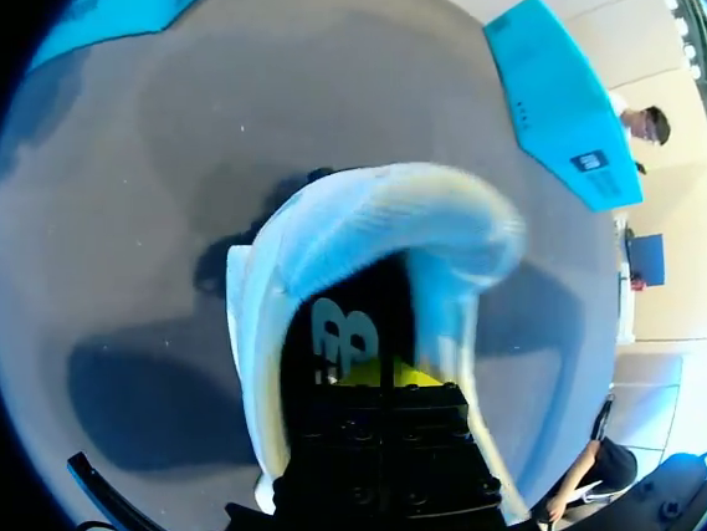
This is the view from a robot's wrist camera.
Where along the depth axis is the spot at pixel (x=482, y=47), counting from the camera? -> I'd estimate 10.6 in.
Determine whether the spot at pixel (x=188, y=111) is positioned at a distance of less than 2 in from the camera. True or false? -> false
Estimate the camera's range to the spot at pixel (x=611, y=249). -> I'd say 18.5 in.
